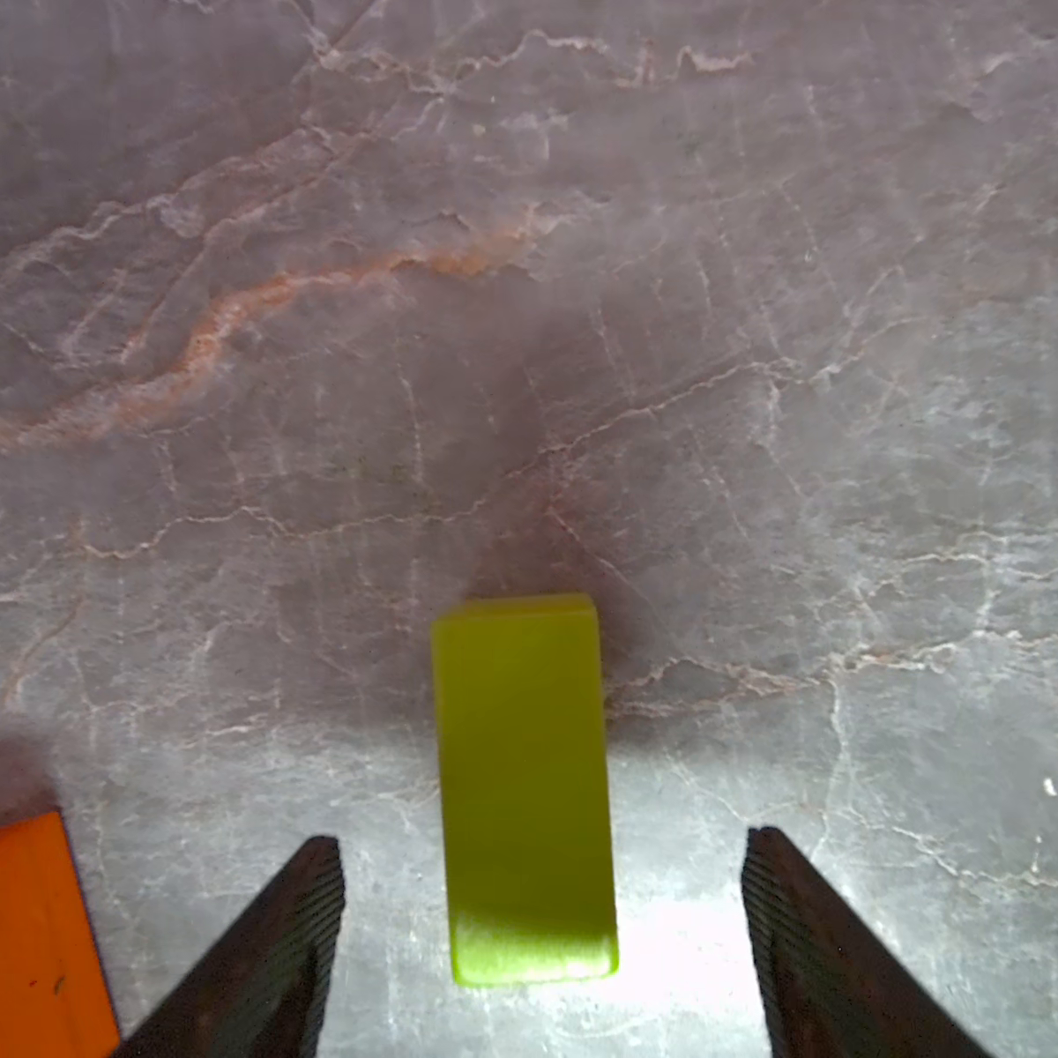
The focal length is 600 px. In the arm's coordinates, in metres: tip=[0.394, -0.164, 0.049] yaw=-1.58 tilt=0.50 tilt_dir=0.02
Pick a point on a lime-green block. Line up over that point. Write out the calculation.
Lime-green block: at (524, 787)
Spot straight below the gripper: (545, 824)
Offset right in the image ≈ -0.003 m
Offset up in the image ≈ 0.007 m
Image right, in the arm's axes = (cos(yaw), sin(yaw)) = (cos(-1.58), sin(-1.58)) = (-0.009, -1.000)
Image up, in the arm's axes = (-sin(yaw), cos(yaw)) = (1.000, -0.009)
Move = offset right × image right + offset up × image up = -0.003 × (-0.009, -1.000) + 0.007 × (1.000, -0.009) = (0.007, 0.003) m
Goal = tip + move = (0.394, -0.164) + (0.007, 0.003) = (0.401, -0.161) m
Distance to move = √(0.007² + 0.003²) = 0.008 m
Lined up to begin with (within 0.02 m)? 0.008 < 0.02, so yes
